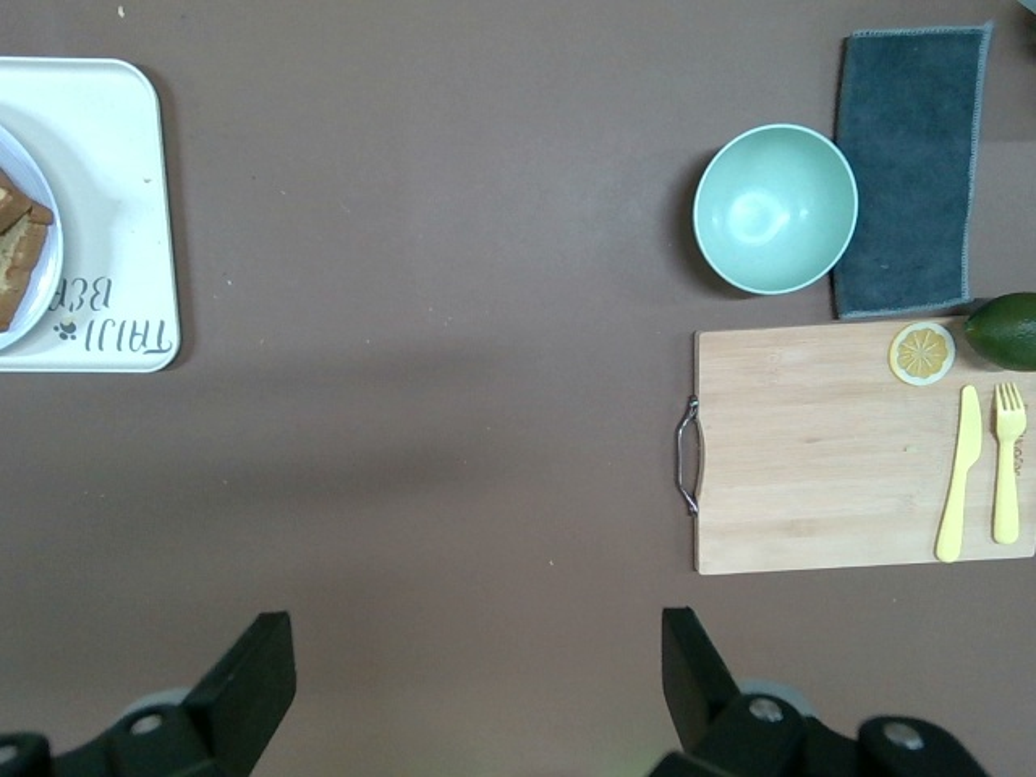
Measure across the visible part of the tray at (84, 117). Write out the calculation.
Actual span ≈ 27.0 cm
Edge pixels: (89, 59), (89, 371)
Span in pixels = 371 - 59 = 312 px
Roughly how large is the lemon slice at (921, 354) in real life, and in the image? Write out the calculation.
Actual span ≈ 5.9 cm
Edge pixels: (889, 354), (954, 354)
Span in pixels = 954 - 889 = 65 px
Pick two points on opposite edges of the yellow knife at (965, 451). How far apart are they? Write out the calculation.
Actual span ≈ 16.6 cm
Edge pixels: (947, 562), (975, 391)
Span in pixels = √((975 - 947)² + (562 - 391)²) = 173 px
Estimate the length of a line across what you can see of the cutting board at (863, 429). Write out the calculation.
Actual span ≈ 23.5 cm
Edge pixels: (859, 323), (870, 566)
Span in pixels = √((870 - 859)² + (566 - 323)²) = 243 px
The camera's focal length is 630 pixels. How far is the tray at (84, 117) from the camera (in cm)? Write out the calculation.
Distance = focal length · actual span / span in pixels = 630 · 27.0 / 312 = 54.5 cm
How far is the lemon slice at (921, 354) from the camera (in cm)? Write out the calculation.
Distance = focal length · actual span / span in pixels = 630 · 5.9 / 65 = 57.2 cm
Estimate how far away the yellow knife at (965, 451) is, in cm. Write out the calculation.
Distance = focal length · actual span / span in pixels = 630 · 16.6 / 173 = 60.5 cm
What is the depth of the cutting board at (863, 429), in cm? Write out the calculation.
Distance = focal length · actual span / span in pixels = 630 · 23.5 / 243 = 60.9 cm
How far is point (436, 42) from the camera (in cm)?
52.4
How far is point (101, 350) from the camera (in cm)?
57.1
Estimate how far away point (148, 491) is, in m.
0.598
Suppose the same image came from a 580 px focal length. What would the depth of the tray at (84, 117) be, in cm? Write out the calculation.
Distance = focal length · actual span / span in pixels = 580 · 27.0 / 312 = 50.2 cm
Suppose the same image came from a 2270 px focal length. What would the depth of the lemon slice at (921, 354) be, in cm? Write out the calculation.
Distance = focal length · actual span / span in pixels = 2270 · 5.9 / 65 = 206.0 cm
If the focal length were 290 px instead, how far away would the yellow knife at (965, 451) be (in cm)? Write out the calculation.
Distance = focal length · actual span / span in pixels = 290 · 16.6 / 173 = 27.8 cm
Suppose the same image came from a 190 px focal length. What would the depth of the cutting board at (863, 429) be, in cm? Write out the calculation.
Distance = focal length · actual span / span in pixels = 190 · 23.5 / 243 = 18.4 cm
